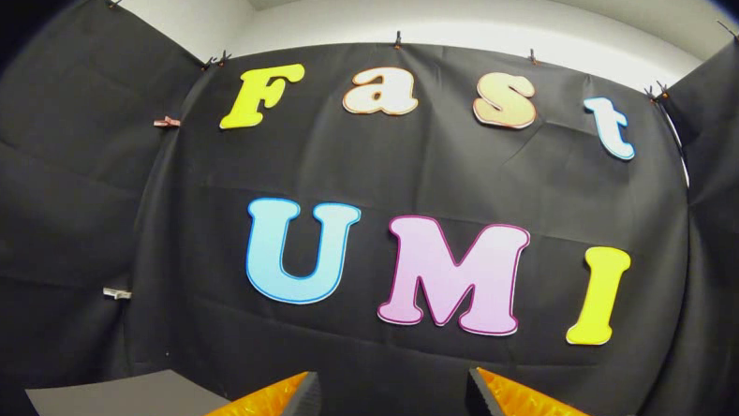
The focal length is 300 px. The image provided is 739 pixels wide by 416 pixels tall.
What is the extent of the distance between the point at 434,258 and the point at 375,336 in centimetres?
27.4

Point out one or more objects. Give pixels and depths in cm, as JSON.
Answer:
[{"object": "black cloth wall", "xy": [426, 175], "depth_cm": 78.6}]

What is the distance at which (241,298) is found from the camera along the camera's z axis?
0.780 m

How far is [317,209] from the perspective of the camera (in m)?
0.805

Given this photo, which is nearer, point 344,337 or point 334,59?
point 344,337

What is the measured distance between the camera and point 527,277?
2.184 ft

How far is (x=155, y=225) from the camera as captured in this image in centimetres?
89.2

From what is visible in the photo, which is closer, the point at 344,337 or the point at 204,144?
the point at 344,337

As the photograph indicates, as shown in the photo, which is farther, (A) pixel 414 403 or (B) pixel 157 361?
(B) pixel 157 361

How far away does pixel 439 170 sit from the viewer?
783 mm

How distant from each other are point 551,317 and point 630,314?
11.82 inches

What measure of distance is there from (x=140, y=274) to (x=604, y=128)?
5.673ft

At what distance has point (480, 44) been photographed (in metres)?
0.918

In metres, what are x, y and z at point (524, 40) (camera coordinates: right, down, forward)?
(0.584, -0.810, 0.910)

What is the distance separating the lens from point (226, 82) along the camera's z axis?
101.7 cm

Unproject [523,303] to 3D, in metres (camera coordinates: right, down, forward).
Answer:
(0.384, 0.265, 0.649)

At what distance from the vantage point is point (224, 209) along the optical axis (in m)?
0.858

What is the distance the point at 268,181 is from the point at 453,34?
3.014 ft
